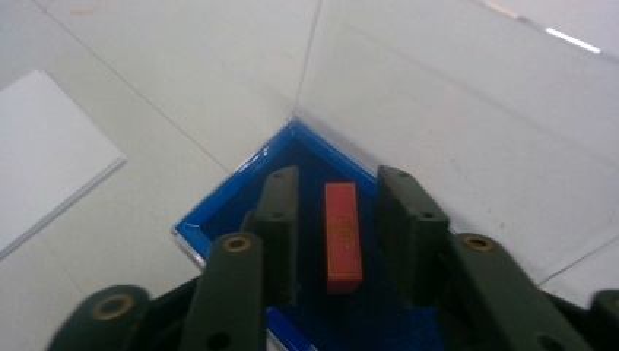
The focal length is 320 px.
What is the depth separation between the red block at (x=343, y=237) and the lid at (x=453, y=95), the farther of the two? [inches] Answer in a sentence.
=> How much farther the lid at (x=453, y=95) is than the red block at (x=343, y=237) from the camera: 4.0 inches.
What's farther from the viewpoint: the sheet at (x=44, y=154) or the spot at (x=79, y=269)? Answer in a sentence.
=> As for the sheet at (x=44, y=154) and the spot at (x=79, y=269), the farther away is the sheet at (x=44, y=154).
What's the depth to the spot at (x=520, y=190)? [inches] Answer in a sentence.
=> The spot at (x=520, y=190) appears at a camera distance of 6.5 inches.
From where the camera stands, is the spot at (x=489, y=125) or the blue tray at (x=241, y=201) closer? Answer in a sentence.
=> Of the spot at (x=489, y=125) and the blue tray at (x=241, y=201), the camera is closer to the blue tray at (x=241, y=201).
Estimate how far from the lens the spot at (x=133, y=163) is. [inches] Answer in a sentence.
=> The range from the camera to the spot at (x=133, y=163) is 7.2 inches.
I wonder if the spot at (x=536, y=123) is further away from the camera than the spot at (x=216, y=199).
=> yes
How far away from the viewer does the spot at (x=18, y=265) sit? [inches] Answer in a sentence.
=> From the viewpoint of this photo, the spot at (x=18, y=265) is 6.3 inches away.
